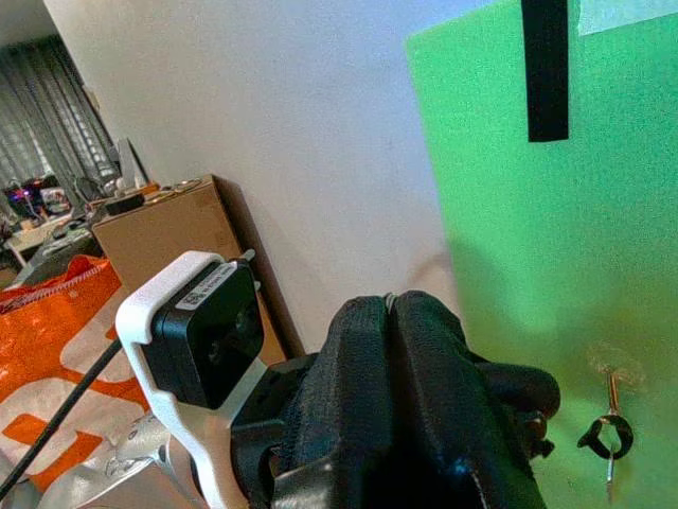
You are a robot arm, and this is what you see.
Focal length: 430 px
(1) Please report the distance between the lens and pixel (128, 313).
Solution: Somewhere near 128 millimeters.
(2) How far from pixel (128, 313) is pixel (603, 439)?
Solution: My estimate is 224 millimeters.
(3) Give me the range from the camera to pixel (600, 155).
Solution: Roughly 156 millimeters from the viewpoint.
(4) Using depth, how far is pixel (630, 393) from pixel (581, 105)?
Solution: Roughly 129 millimeters in a straight line.
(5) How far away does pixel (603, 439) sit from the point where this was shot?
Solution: The camera is 211 millimeters from pixel (603, 439).
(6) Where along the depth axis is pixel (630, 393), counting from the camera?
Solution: Depth: 190 millimeters.
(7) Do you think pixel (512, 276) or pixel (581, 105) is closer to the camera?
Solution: Pixel (581, 105) is closest.
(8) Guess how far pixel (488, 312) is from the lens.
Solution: Looks like 253 millimeters.
